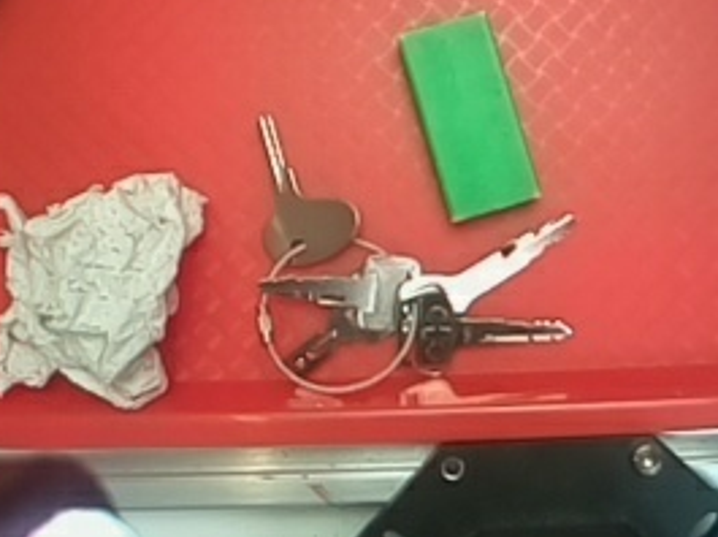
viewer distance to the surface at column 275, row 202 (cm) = 30.7
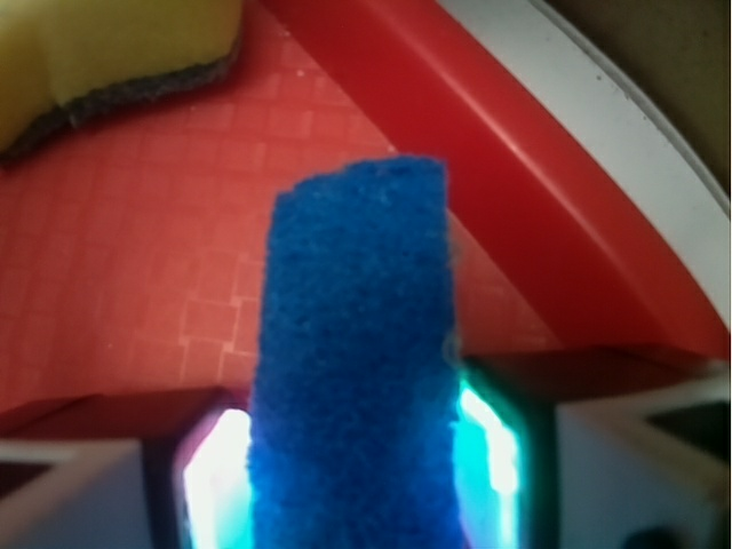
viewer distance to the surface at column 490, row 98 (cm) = 7.3
